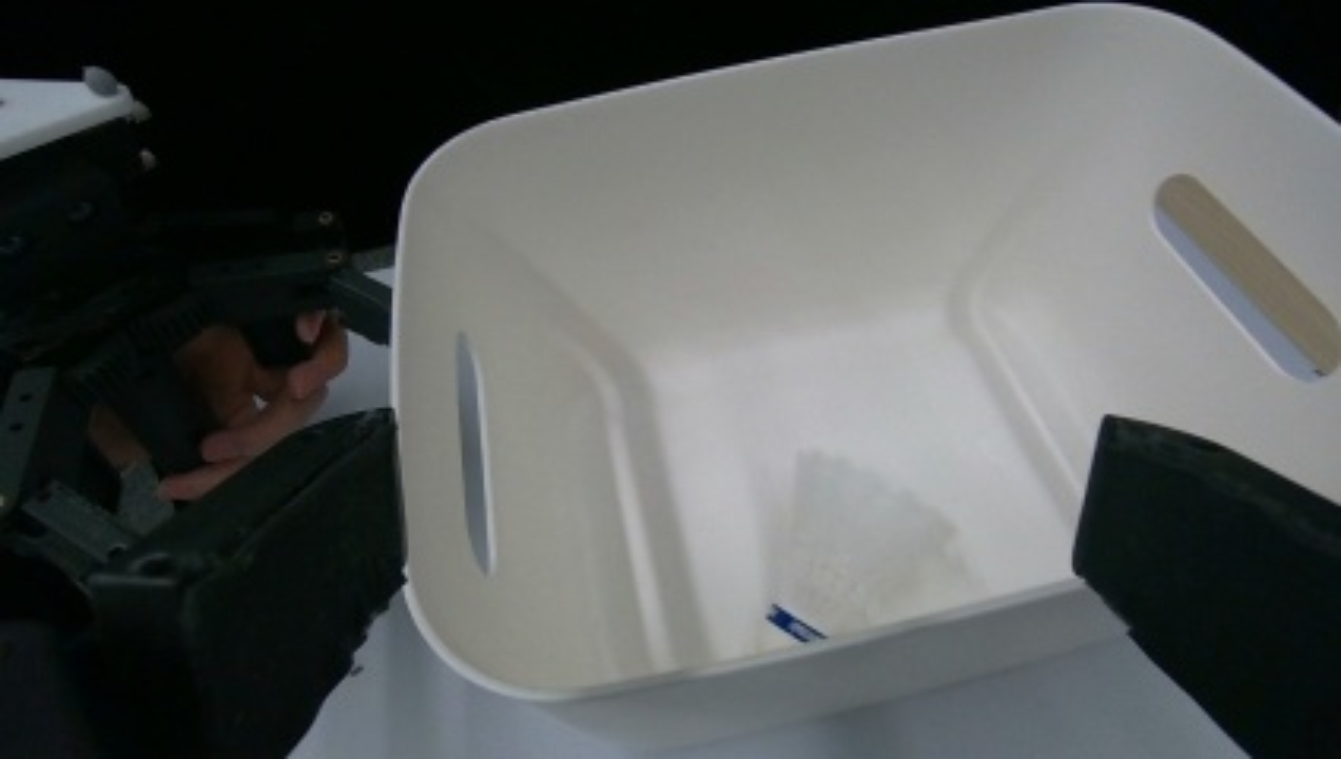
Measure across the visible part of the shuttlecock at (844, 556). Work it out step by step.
True size ≈ 5.6 cm
Edge pixels: (780, 539), (917, 576)
Size in the image = sqrt((917 - 780)^2 + (576 - 539)^2) = 142 px
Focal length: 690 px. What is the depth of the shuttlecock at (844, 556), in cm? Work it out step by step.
Depth = focal length * true size / size in the image = 690 * 5.6 / 142 = 27.2 cm
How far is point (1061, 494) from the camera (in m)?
0.291
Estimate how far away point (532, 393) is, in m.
0.281
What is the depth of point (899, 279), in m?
0.334
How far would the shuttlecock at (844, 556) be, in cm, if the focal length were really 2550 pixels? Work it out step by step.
Depth = focal length * true size / size in the image = 2550 * 5.6 / 142 = 100.6 cm
